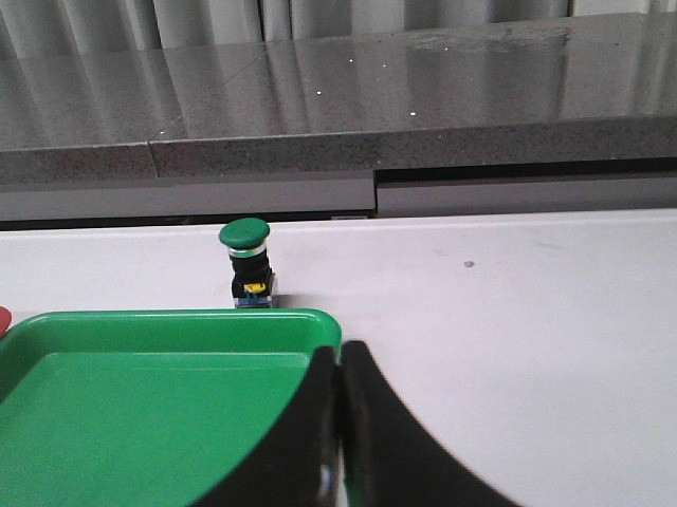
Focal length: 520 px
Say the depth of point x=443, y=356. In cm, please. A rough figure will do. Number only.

37

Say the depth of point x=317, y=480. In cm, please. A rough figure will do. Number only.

7

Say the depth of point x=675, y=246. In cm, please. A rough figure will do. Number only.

46

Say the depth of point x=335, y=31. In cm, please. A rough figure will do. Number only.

101

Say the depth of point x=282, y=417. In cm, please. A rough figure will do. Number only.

8

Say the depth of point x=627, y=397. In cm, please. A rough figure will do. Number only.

32

